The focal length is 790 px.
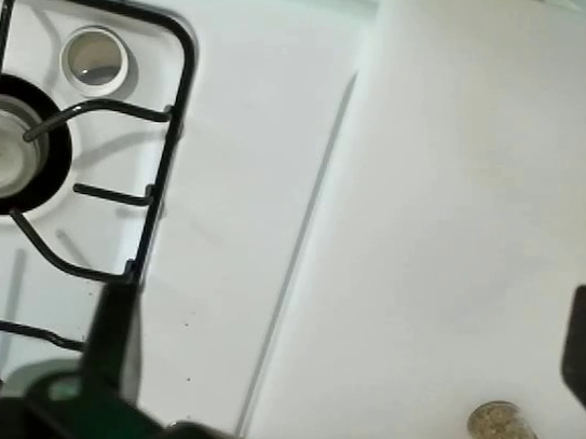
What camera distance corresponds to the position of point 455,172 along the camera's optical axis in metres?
0.543

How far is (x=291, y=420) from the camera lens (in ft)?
1.989

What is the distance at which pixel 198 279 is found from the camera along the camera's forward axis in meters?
0.559

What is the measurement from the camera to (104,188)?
1.770 ft

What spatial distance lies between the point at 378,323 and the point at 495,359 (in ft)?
0.310

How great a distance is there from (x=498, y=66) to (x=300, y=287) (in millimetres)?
196

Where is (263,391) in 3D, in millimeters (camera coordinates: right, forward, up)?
(-23, 596, -130)

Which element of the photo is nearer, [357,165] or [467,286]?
[357,165]

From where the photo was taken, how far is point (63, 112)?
49.7 centimetres

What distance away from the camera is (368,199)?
0.545 m

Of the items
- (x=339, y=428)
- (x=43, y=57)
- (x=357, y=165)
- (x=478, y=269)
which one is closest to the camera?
(x=43, y=57)

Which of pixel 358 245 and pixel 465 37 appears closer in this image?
pixel 465 37

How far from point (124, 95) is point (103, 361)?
406 millimetres

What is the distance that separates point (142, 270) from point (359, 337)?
0.165 m

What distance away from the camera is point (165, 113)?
20.06 inches

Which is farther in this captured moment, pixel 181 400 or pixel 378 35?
pixel 181 400

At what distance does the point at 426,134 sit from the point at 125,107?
0.645ft

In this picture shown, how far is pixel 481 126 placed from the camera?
53.3cm

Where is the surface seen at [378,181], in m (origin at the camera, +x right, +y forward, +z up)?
(0.056, 0.541, 0.025)

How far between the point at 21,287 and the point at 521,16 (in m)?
0.385

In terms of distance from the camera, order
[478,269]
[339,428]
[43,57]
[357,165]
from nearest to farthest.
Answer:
1. [43,57]
2. [357,165]
3. [478,269]
4. [339,428]

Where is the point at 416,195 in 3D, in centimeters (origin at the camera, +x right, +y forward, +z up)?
(8.1, 54.7, 1.6)

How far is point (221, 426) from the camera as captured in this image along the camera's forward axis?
609 millimetres
